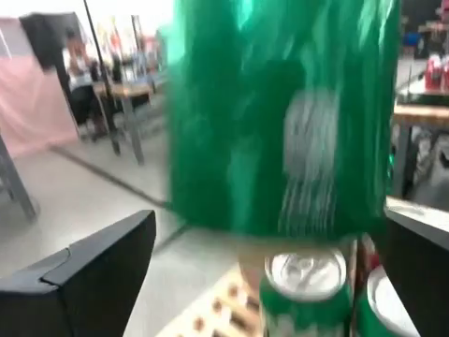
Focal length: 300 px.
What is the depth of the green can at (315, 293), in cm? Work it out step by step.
Physical span ≈ 5.7 cm
Edges: (260, 293), (351, 293)
Span in pixels = 351 − 260 = 91 px
Distance from the camera = focal length × physical span / span in pixels = 300 × 5.7 / 91 = 18.8 cm
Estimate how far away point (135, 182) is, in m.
2.947
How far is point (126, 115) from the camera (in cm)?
308.6
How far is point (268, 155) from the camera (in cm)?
7.1
